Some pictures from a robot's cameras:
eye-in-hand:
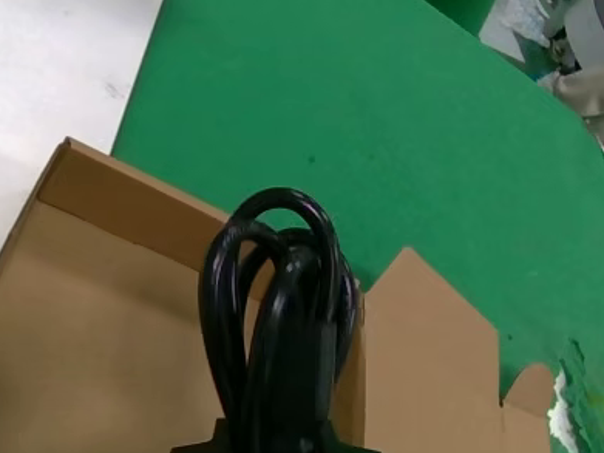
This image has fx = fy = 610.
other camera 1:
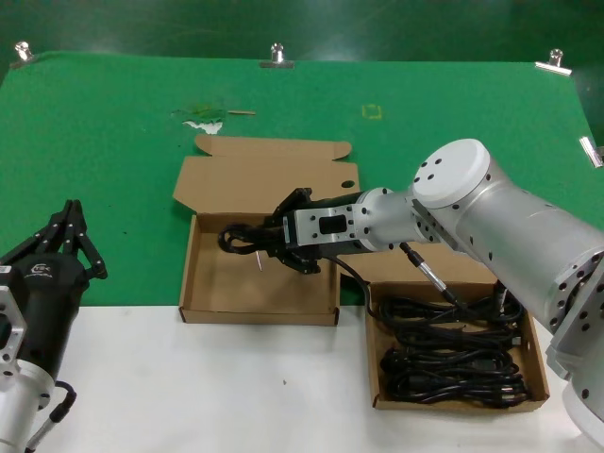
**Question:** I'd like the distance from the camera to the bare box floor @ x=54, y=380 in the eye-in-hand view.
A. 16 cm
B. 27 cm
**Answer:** B

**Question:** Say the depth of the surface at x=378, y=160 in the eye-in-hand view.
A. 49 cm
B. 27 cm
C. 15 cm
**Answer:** A

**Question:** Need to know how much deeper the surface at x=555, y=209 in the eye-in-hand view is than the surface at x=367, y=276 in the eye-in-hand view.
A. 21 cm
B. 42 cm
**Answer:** A

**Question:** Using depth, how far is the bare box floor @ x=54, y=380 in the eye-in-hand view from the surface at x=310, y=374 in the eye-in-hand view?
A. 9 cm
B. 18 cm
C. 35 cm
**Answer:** B

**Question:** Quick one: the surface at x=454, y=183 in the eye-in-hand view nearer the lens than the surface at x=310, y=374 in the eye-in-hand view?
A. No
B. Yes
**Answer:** A

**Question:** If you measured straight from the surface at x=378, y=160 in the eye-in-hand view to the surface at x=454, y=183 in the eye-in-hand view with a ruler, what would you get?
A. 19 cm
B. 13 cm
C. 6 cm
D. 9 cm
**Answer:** D

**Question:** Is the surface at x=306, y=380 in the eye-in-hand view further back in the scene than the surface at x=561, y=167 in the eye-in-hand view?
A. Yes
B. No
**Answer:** B

